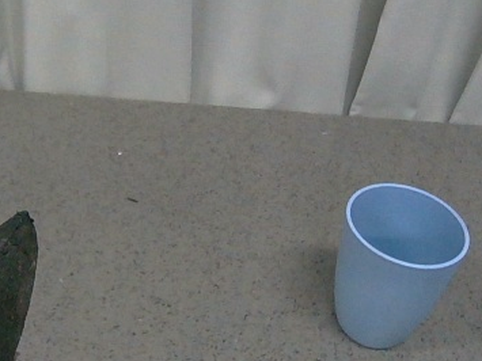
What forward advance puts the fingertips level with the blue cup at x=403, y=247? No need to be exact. About 23cm along the axis.
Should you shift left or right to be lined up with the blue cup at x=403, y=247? Right!
